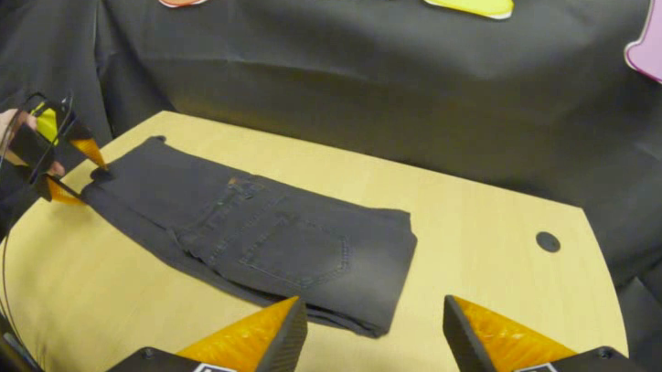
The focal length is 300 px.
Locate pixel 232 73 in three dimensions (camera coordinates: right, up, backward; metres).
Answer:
(-0.234, 0.287, -0.602)

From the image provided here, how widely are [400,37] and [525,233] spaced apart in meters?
0.458

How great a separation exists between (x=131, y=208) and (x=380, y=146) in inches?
20.08

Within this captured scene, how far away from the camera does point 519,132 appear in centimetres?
45.4

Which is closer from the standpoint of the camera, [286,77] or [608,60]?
[608,60]

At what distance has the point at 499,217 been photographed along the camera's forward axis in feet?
1.542

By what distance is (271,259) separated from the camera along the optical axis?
1.072 ft

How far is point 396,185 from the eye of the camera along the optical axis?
53.6 centimetres

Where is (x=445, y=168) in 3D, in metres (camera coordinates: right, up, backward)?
(0.233, 0.040, -0.564)

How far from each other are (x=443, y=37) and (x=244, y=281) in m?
0.506

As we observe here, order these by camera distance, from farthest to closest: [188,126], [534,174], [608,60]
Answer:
[188,126]
[534,174]
[608,60]

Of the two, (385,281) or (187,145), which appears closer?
(385,281)

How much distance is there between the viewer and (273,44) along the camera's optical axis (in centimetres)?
52.9

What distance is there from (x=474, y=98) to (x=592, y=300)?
46.3cm

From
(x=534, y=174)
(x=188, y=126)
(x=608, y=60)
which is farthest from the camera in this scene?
(x=188, y=126)

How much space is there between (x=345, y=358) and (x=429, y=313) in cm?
12.6

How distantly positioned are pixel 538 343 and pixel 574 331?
0.372 meters

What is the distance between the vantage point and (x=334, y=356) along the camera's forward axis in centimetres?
28.2

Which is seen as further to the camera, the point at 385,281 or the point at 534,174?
the point at 534,174

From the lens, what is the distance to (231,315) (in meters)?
0.314

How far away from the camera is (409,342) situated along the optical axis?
295mm

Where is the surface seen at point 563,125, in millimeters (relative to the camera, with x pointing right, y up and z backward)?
(423, 129, -405)

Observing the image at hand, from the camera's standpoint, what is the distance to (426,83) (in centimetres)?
47.2
